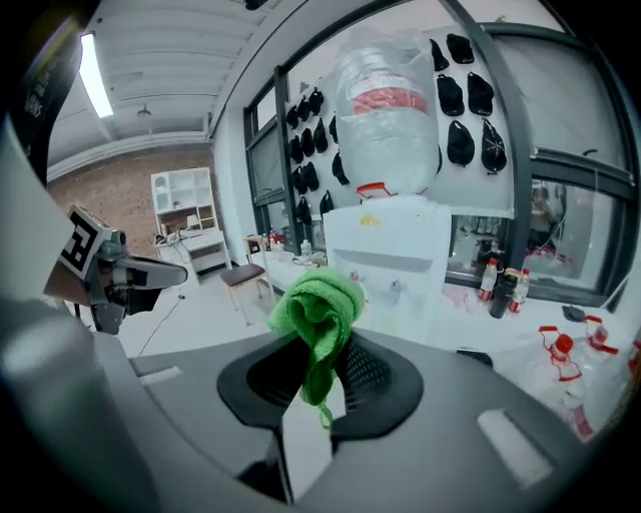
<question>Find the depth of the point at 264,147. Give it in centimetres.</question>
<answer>150.2</answer>
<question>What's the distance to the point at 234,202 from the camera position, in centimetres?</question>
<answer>182.5</answer>
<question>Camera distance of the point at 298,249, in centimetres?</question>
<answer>153.8</answer>
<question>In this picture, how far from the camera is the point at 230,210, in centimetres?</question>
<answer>200.1</answer>
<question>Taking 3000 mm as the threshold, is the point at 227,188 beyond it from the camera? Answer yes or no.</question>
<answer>No.</answer>
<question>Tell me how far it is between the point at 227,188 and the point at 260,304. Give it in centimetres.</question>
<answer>173.3</answer>
